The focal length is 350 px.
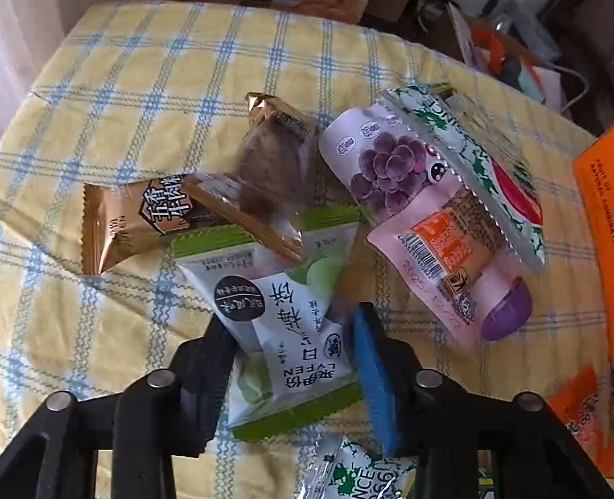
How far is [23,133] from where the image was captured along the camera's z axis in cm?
12.9

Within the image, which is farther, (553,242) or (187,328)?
(553,242)

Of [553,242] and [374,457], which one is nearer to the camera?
[374,457]

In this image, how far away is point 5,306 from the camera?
0.103 metres

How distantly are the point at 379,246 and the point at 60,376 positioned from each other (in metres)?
0.129

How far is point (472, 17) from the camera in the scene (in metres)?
0.502

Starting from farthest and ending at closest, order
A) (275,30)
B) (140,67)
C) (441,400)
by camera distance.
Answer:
(275,30), (140,67), (441,400)

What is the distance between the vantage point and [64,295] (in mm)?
112

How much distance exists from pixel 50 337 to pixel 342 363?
0.360 feet

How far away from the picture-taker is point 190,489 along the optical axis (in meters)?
0.100

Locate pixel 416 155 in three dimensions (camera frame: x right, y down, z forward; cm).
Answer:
(4.7, -4.0, 14.2)

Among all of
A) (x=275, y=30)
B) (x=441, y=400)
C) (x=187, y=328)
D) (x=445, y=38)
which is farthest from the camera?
(x=445, y=38)

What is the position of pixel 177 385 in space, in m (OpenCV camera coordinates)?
(-0.031, 0.033, 0.076)

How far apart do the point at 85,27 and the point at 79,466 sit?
0.778ft

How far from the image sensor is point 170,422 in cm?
6.9

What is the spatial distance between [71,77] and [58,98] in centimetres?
1.7

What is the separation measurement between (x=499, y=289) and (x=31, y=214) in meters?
0.200

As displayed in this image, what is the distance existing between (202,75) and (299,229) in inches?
4.30

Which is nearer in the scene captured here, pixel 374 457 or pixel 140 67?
pixel 374 457

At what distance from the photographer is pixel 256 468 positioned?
0.355ft

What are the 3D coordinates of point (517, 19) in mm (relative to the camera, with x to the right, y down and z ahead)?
(578, -600, 667)

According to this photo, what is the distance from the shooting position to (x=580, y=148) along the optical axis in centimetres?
23.7

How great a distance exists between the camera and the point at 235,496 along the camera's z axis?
10.3 centimetres
